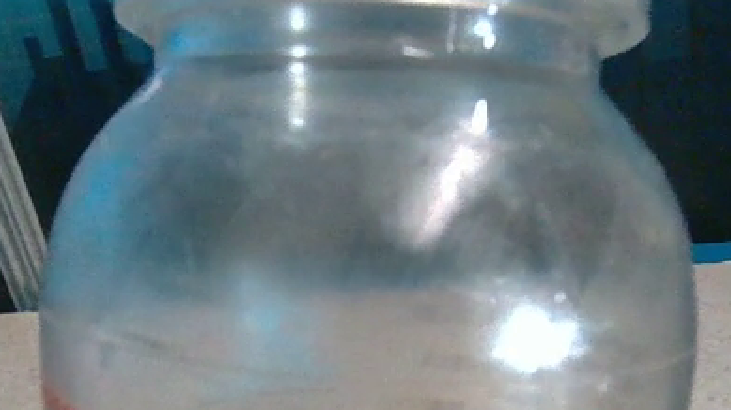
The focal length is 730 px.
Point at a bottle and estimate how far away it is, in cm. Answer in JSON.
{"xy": [374, 324], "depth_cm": 4.7}
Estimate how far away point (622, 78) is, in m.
0.57
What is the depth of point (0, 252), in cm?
76.3
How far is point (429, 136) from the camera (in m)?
0.05
